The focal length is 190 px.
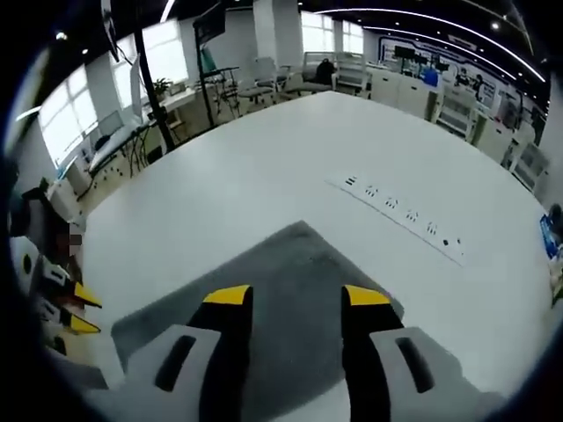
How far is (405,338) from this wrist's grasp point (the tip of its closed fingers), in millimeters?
85

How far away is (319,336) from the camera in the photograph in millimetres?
160

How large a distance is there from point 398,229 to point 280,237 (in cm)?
17.5

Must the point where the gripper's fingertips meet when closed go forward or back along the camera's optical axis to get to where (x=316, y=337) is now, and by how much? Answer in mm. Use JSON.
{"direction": "forward", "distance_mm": 32}

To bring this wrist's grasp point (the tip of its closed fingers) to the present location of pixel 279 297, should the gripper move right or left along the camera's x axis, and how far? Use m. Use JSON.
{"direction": "left", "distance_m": 0.025}

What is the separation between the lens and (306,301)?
0.190 m

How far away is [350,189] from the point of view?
12.24 inches

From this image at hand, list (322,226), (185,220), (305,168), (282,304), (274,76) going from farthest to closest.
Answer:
(274,76) > (305,168) > (185,220) > (322,226) > (282,304)

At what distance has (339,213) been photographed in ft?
0.907

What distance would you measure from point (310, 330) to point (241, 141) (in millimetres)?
453

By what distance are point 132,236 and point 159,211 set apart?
0.082m

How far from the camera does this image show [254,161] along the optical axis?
0.391 meters

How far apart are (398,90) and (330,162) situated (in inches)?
90.95

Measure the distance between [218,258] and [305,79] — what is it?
110.48 inches

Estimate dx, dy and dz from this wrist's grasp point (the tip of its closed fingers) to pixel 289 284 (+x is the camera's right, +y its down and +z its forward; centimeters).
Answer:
(-1.3, 3.8, 7.8)

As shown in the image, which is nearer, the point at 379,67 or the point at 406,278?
the point at 406,278

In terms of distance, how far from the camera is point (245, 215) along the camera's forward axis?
285mm

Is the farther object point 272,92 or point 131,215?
point 272,92

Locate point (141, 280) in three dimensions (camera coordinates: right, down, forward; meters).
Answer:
(-0.238, 0.120, 0.204)

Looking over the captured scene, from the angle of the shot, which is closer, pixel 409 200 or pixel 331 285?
pixel 331 285

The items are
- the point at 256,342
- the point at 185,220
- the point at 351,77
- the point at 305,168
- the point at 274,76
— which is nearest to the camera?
the point at 256,342

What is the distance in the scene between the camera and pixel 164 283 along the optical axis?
0.205 m

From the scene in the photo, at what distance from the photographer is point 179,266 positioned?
225mm

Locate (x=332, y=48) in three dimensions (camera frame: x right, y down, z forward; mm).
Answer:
(1262, -4864, 4129)

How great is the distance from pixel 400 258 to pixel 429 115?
2.603 m

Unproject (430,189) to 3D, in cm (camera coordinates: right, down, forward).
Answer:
(28.0, -3.2, 29.7)

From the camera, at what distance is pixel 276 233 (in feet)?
0.850
